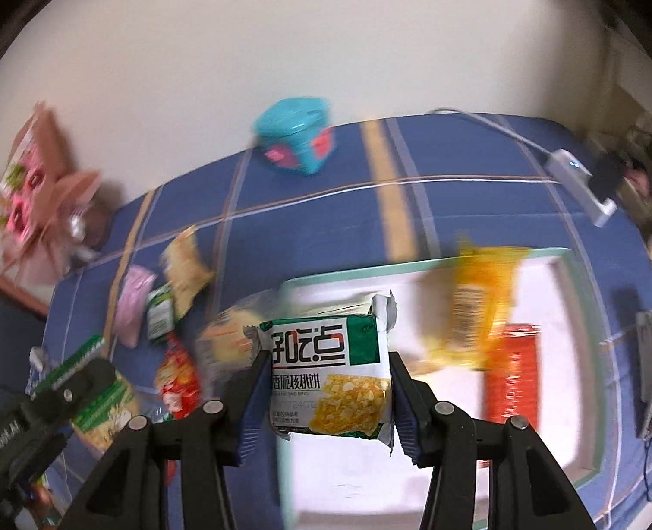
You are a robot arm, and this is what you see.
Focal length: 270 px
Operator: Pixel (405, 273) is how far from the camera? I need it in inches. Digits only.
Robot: 8.9
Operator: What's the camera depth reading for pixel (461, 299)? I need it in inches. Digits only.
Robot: 6.9
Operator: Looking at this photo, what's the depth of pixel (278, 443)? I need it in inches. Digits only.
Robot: 7.3
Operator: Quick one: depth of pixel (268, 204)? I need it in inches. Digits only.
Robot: 12.9
